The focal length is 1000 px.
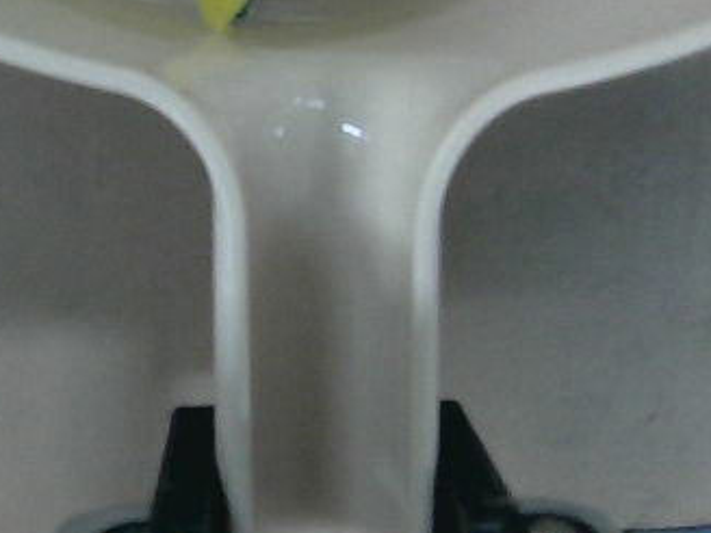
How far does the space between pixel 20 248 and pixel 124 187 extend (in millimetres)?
24

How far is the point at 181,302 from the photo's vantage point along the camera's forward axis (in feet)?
0.66

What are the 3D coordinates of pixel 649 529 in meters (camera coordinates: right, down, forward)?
(0.065, 0.059, 0.234)

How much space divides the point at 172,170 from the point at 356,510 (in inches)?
3.23

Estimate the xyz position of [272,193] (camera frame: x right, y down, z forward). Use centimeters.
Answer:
(-1.2, -1.0, 14.3)

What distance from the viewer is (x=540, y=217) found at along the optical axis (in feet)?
0.71

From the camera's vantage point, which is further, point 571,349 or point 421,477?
point 571,349

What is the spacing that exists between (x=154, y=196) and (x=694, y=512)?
139 millimetres

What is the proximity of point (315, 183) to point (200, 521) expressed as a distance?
0.166 ft

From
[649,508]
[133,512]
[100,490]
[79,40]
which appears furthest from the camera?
[649,508]

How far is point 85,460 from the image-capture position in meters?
0.20

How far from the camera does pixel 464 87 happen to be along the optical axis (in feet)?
0.46

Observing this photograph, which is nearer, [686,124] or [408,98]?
[408,98]

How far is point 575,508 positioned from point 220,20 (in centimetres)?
9.1

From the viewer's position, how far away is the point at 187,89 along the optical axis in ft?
0.45

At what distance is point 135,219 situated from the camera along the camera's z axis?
0.20 meters

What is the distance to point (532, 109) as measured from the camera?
0.694 ft

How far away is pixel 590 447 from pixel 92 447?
0.354 ft

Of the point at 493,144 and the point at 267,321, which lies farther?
the point at 493,144

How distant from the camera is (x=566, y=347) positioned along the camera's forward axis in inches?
8.76

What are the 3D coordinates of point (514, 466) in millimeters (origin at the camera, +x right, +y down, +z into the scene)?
(34, 44, 225)

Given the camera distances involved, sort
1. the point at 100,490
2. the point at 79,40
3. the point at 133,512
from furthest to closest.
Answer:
1. the point at 100,490
2. the point at 79,40
3. the point at 133,512

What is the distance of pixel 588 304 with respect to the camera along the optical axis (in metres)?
0.22
